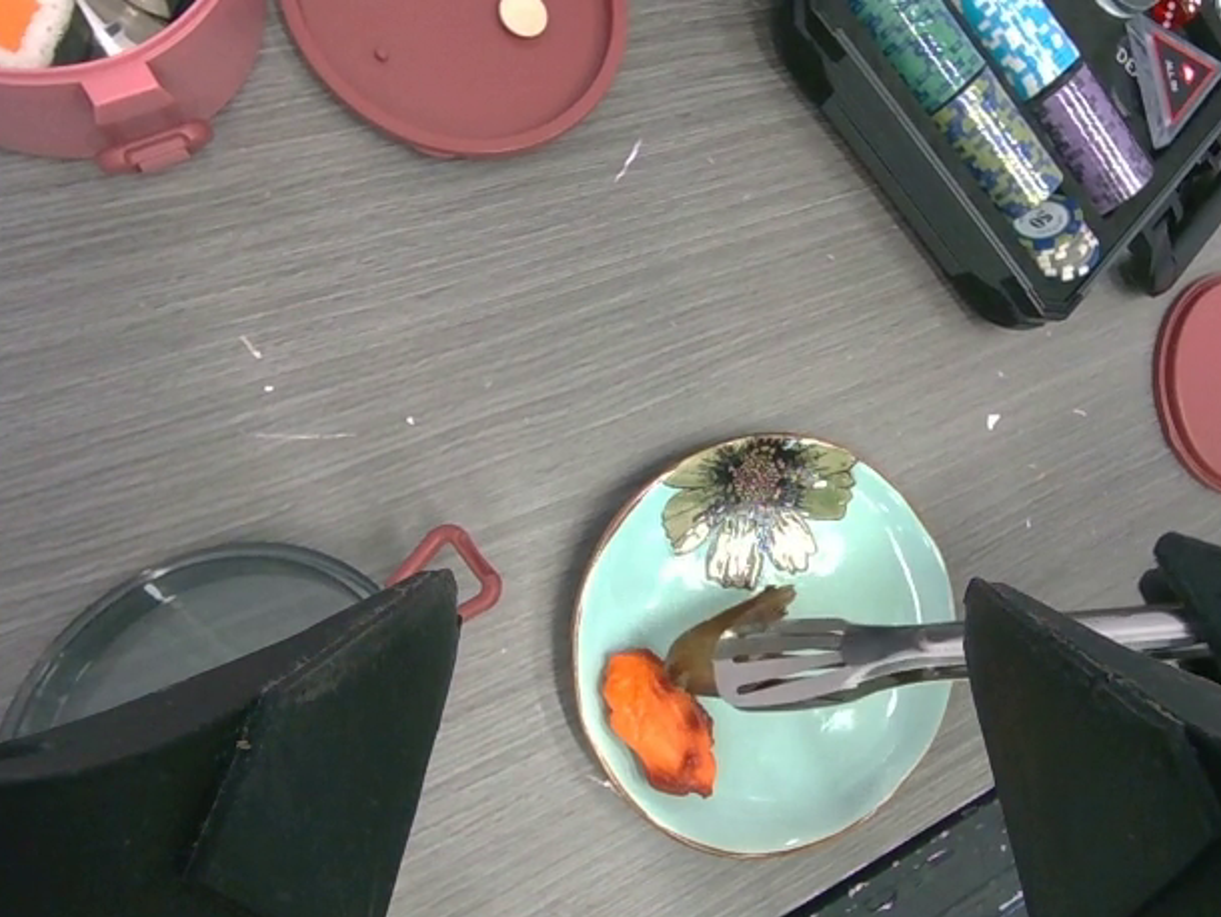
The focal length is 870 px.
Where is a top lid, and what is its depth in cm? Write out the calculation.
Position in the image: (471, 91)
Edge pixels: (319, 78), (613, 78)
Size in pixels = 613 − 319 = 294 px
True size ≈ 12.2 cm
Distance = focal length × true size / size in pixels = 870 × 12.2 / 294 = 36.1 cm
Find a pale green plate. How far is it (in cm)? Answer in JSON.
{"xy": [813, 765], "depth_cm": 42.6}
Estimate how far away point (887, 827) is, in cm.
45.3
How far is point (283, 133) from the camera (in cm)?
35.4
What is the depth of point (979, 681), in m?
0.139
